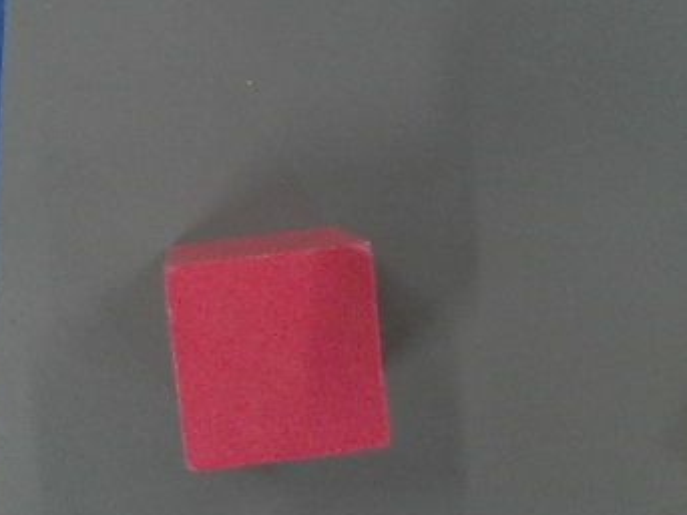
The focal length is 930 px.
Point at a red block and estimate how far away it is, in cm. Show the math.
Pixel: (272, 312)
Endpoints: (173, 359), (378, 335)
Apparent size = √((378 − 173)² + (359 − 335)²) = 206 px
Real size ≈ 4.9 cm
Distance from the camera = focal length × real size / apparent size = 930 × 4.9 / 206 = 22.1 cm
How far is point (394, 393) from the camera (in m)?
0.273
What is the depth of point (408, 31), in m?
0.267
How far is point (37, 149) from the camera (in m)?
0.264
